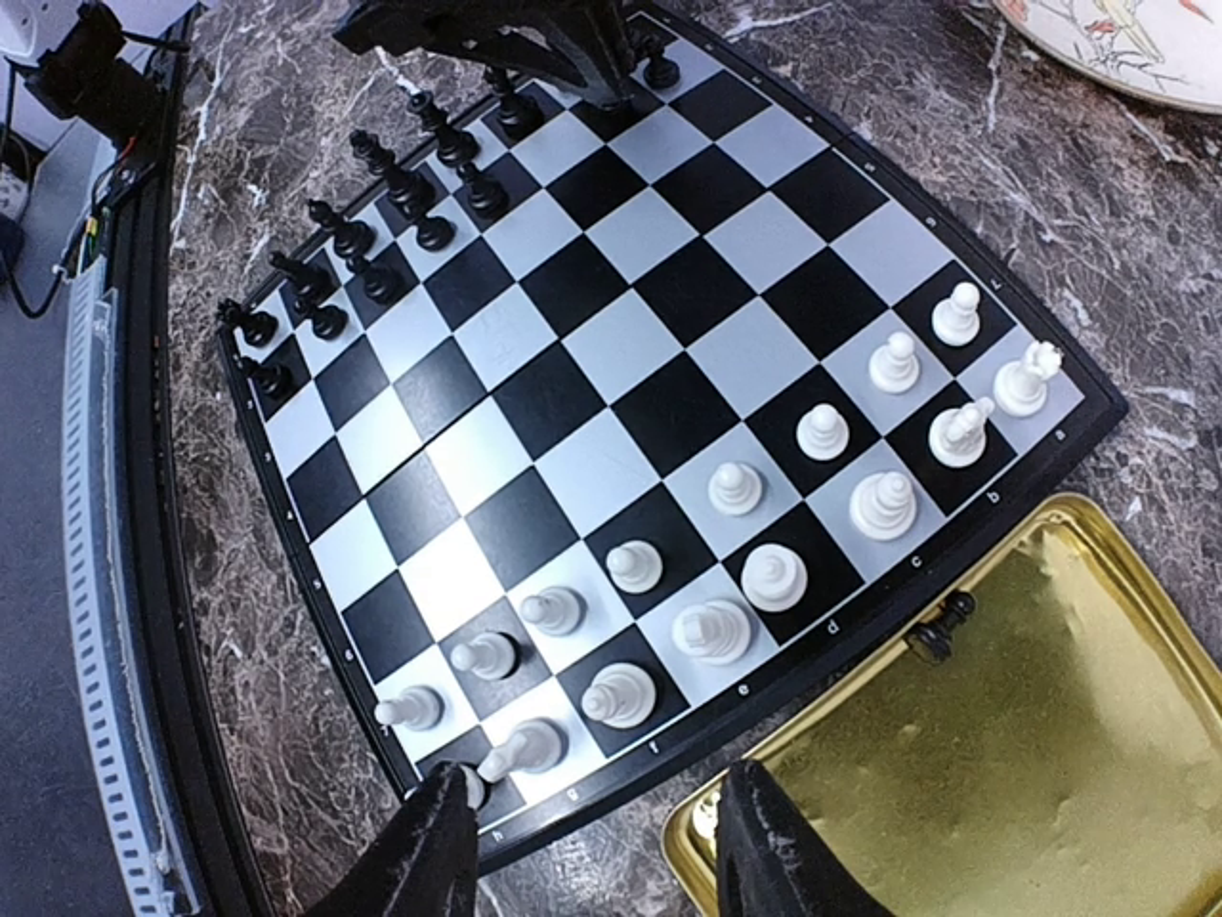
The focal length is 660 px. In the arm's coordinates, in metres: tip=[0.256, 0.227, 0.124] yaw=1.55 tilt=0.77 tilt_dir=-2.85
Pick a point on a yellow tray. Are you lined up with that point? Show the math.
Yellow tray: at (1028, 774)
Spot straight below the gripper: (688, 721)
Offset right in the image ≈ 0.109 m
Offset up in the image ≈ -0.028 m
Image right, in the arm's axes = (cos(yaw), sin(yaw)) = (cos(1.55), sin(1.55)) = (0.021, 1.000)
Image up, in the arm's axes = (-sin(yaw), cos(yaw)) = (-1.000, 0.021)
Move = offset right × image right + offset up × image up = 0.109 × (0.021, 1.000) + (-0.028) × (-1.000, 0.021) = (0.030, 0.108) m
New position = tip + move = (0.256, 0.227) + (0.030, 0.108) = (0.286, 0.335) m
Length of the move = √(0.030² + 0.108²) = 0.112 m
Lined up (within 0.02 m)? 0.112 ≥ 0.02, so no
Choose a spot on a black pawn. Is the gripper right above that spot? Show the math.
Black pawn: at (485, 191)
Spot straight below the gripper: (688, 721)
Offset right in the image ≈ -0.074 m
Offset up in the image ≈ 0.201 m
Image right, in the arm's axes = (cos(yaw), sin(yaw)) = (cos(1.55), sin(1.55)) = (0.021, 1.000)
Image up, in the arm's axes = (-sin(yaw), cos(yaw)) = (-1.000, 0.021)
Move = offset right × image right + offset up × image up = -0.074 × (0.021, 1.000) + 0.201 × (-1.000, 0.021) = (-0.203, -0.070) m
New position = tip + move = (0.256, 0.227) + (-0.203, -0.070) = (0.053, 0.157) m
Length of the move = √((-0.203)² + (-0.070)²) = 0.215 m
Lined up (within 0.02 m)? 0.215 ≥ 0.02, so no
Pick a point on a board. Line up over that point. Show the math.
Board: at (701, 258)
Spot straight below the gripper: (688, 721)
Offset right in the image ≈ 0.011 m
Offset up in the image ≈ 0.152 m
Image right, in the arm's axes = (cos(yaw), sin(yaw)) = (cos(1.55), sin(1.55)) = (0.021, 1.000)
Image up, in the arm's axes = (-sin(yaw), cos(yaw)) = (-1.000, 0.021)
Move = offset right × image right + offset up × image up = 0.011 × (0.021, 1.000) + 0.152 × (-1.000, 0.021) = (-0.152, 0.014) m
New position = tip + move = (0.256, 0.227) + (-0.152, 0.014) = (0.104, 0.241) m
Length of the move = √((-0.152)² + 0.014²) = 0.153 m
Lined up before the move (within 0.02 m)? 0.153 ≥ 0.02, so no
